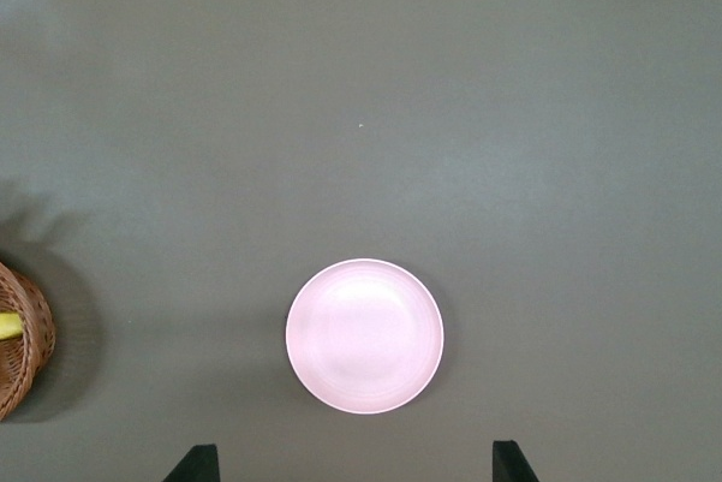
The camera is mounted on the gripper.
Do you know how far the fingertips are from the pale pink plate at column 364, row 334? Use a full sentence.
The distance from the fingertips to the pale pink plate at column 364, row 334 is 432 mm.
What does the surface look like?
Plain, smooth grey surface
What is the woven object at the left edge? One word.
Basket
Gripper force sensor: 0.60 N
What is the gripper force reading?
The gripper force reading is 0.60 N.
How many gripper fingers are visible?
Two fingers
